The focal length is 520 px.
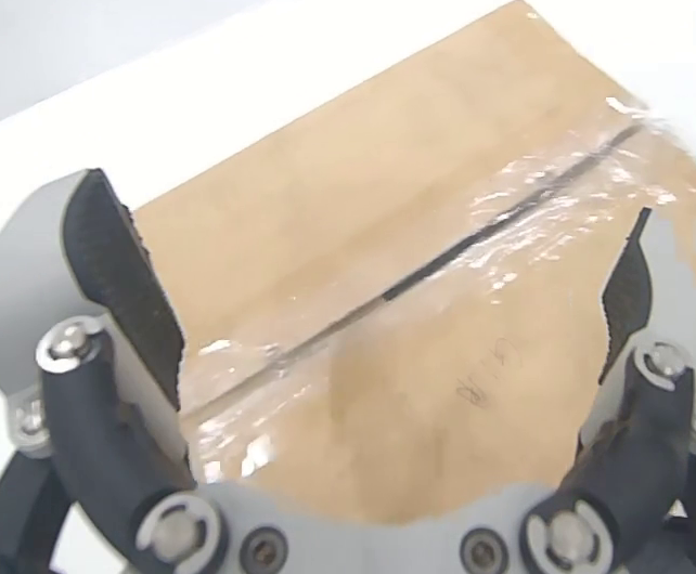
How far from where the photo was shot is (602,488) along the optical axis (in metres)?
0.071

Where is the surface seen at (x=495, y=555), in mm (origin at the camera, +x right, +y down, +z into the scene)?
(18, 31, 66)

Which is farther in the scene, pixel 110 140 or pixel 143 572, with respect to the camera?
pixel 110 140

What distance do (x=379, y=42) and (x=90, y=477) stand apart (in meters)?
0.520

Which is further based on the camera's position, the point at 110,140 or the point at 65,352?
the point at 110,140

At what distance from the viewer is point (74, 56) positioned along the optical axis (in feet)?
4.355

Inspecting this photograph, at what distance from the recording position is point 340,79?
500mm

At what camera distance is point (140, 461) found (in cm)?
7.7

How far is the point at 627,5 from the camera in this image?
49.1 centimetres

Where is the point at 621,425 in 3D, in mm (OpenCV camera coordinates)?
(42, 21, 80)

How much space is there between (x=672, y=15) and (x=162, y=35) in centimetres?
126.4

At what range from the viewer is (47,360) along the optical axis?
0.086 metres

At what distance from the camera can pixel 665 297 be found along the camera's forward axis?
0.097 meters

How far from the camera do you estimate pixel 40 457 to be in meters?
0.090

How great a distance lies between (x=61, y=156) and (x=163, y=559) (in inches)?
21.29

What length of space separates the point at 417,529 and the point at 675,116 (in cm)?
52.5

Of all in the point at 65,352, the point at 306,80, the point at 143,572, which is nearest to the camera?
the point at 143,572

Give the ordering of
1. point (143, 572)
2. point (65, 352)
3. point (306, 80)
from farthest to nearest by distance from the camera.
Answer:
point (306, 80)
point (65, 352)
point (143, 572)

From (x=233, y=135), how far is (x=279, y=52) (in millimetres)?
108

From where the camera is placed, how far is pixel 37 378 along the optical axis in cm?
9.3

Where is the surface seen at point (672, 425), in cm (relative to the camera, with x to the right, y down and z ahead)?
(4.8, 2.1, 7.8)

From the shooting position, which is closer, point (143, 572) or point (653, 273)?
point (143, 572)

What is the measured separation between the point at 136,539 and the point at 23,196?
1.740ft
